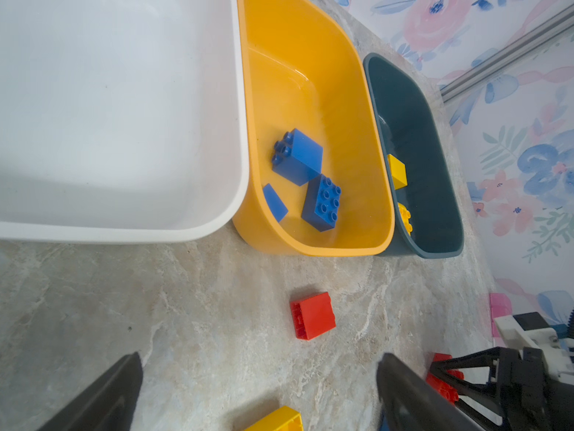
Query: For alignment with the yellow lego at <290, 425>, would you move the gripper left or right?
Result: right
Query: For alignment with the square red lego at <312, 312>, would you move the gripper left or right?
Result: right
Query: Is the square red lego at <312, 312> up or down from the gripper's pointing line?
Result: down
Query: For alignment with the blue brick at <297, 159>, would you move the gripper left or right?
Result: right
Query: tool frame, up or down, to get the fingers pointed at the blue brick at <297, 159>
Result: up
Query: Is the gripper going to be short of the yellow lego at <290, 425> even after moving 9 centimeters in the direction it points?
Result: no
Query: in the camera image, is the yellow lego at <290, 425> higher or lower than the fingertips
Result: lower
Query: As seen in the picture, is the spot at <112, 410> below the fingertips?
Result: yes
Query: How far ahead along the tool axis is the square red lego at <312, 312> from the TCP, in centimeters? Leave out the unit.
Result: 10.5
